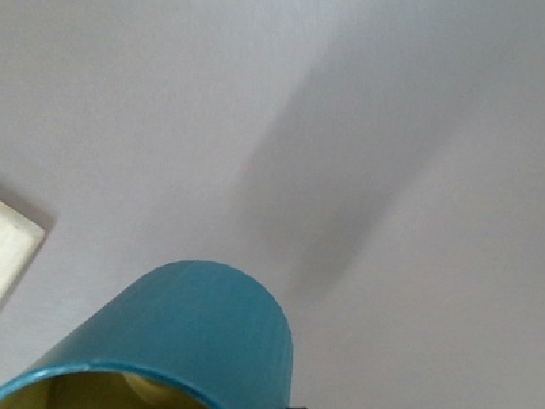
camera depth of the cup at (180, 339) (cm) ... 13
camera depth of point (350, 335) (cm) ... 32
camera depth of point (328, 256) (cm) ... 31
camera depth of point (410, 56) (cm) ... 29
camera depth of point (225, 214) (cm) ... 31
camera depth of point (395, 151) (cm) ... 30
